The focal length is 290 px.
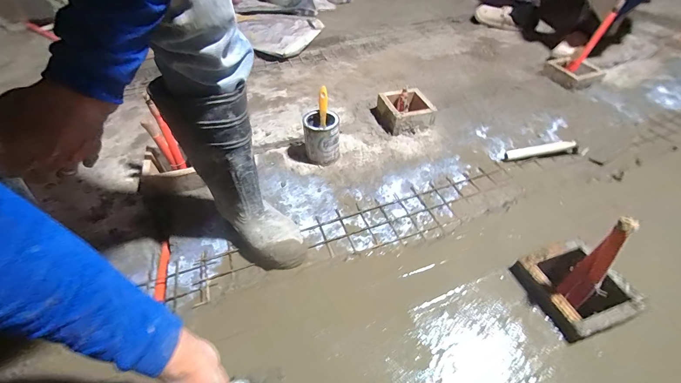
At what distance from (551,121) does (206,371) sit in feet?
3.914

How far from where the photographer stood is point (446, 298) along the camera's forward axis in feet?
1.873

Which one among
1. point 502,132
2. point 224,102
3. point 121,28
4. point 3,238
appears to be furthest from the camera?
point 502,132

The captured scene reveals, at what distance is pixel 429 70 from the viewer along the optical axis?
4.118ft

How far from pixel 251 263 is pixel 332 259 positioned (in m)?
0.183

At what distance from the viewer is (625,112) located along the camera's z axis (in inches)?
40.45

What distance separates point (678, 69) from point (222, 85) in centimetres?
190.2

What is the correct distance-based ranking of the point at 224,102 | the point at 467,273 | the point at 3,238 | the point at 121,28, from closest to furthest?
the point at 3,238
the point at 121,28
the point at 224,102
the point at 467,273

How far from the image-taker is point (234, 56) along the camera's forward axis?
45.7 centimetres

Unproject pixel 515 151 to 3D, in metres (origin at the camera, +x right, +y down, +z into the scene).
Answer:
(0.520, -0.120, 0.875)

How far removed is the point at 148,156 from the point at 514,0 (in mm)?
1793

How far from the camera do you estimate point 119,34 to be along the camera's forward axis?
30.3cm

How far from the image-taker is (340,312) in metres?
0.562

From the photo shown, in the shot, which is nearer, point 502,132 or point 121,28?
point 121,28

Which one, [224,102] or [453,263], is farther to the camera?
[453,263]

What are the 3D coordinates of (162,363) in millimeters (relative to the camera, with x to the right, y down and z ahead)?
(-186, 179, 307)

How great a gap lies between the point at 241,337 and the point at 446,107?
982 mm

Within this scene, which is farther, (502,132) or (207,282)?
(502,132)

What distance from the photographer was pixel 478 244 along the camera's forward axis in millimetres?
672

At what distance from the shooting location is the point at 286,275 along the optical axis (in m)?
0.632

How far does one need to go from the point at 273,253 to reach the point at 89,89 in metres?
0.410

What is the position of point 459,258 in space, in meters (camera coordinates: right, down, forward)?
(0.262, 0.148, 0.648)

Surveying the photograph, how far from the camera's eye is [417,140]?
0.960 meters
